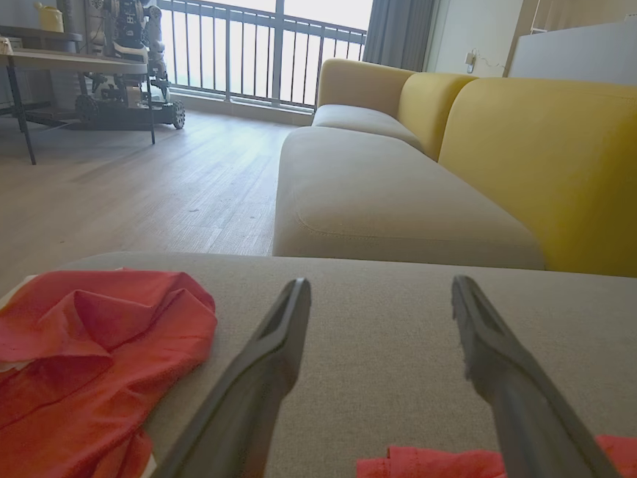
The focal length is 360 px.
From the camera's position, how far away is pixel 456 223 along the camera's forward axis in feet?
2.312

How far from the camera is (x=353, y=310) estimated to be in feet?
1.193

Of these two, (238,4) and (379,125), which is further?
(238,4)

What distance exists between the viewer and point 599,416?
25.1cm

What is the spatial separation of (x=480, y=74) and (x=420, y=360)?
193.9cm

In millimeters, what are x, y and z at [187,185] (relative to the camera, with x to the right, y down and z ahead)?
(-563, -233, 1659)

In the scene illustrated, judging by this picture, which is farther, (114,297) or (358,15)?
(358,15)

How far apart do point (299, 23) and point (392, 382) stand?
10.980 feet

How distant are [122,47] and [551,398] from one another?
2720 millimetres

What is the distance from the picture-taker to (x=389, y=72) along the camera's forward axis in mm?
2339

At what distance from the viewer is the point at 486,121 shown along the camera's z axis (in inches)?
43.18

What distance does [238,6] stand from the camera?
2982mm

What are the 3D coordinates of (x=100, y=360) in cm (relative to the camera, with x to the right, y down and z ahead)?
(-13.7, 7.8, 24.9)

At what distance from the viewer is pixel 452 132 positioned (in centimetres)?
138.6

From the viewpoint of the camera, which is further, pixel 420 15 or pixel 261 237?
pixel 420 15

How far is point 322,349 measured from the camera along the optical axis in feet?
1.019

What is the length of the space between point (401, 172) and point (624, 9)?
1.022m

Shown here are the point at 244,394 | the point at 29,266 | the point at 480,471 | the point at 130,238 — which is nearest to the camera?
the point at 244,394

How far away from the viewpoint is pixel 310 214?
700 millimetres

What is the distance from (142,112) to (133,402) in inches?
99.55

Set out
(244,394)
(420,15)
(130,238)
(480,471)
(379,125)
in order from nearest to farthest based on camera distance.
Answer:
(244,394)
(480,471)
(130,238)
(379,125)
(420,15)

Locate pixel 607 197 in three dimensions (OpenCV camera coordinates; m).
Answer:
(0.552, -0.080, 0.608)

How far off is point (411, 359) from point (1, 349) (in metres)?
0.273
